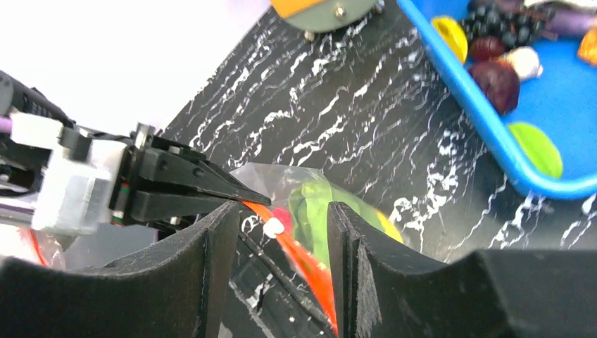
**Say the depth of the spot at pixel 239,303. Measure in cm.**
The spot at pixel 239,303 sits about 50.8 cm away.

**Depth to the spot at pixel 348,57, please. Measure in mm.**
The spot at pixel 348,57 sits about 620 mm away.

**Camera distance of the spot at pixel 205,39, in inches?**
I'd estimate 29.6 in.

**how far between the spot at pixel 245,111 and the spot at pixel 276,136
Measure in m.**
approx 0.114 m

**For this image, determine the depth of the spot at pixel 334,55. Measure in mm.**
637 mm, roughly.

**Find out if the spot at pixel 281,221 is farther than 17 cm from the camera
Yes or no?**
Yes

